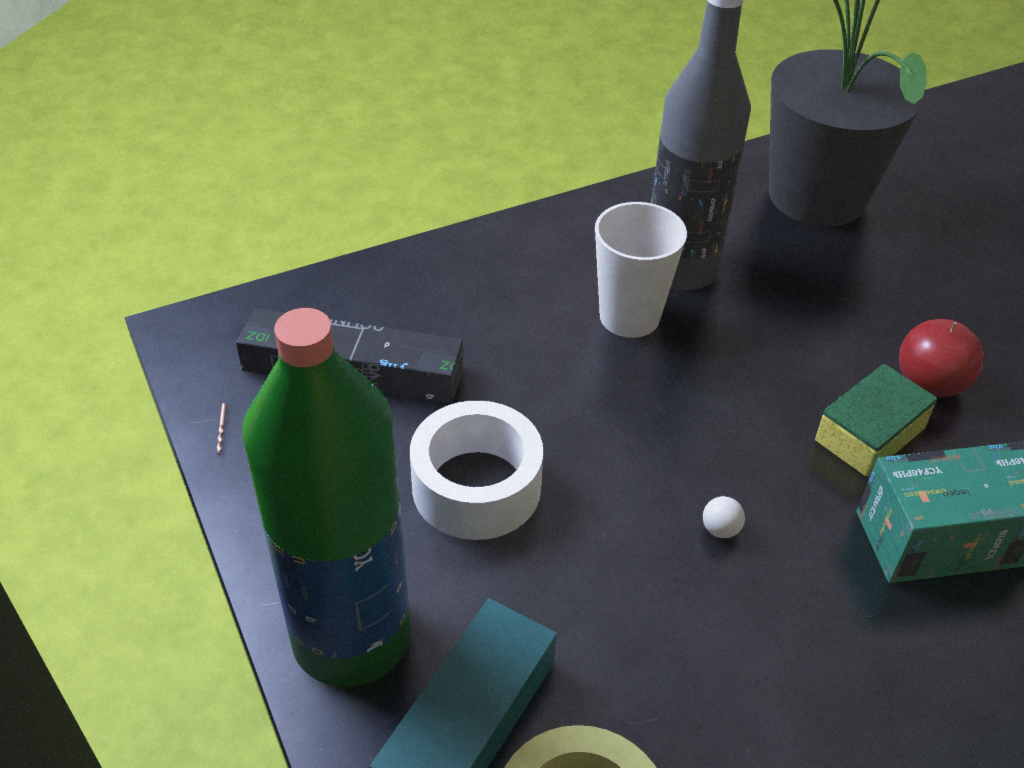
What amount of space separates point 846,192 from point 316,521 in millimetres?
710

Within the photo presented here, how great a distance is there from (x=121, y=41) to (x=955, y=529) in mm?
2958

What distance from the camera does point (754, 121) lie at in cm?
297.3

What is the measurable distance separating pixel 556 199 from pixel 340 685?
59.6cm

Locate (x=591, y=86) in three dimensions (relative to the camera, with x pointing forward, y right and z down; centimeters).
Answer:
(307.5, 21.6, -80.9)

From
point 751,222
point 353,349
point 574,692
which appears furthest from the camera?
point 751,222

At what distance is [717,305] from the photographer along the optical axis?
3.578 ft

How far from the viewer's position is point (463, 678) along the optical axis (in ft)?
2.51

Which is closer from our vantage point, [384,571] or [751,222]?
[384,571]

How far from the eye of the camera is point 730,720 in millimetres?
792

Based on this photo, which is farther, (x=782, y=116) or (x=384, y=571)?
(x=782, y=116)

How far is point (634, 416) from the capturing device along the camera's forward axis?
0.99 m

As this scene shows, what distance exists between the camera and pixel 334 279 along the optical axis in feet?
3.63

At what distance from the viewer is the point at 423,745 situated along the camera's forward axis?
2.402 ft

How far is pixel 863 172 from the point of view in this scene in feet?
3.67

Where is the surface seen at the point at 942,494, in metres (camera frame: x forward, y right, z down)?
(0.846, 0.322, 0.083)

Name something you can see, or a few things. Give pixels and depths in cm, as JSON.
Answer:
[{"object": "box", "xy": [371, 354], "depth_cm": 98.3}, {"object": "cup", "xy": [632, 277], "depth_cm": 99.3}]

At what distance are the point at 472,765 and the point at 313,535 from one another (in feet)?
0.61
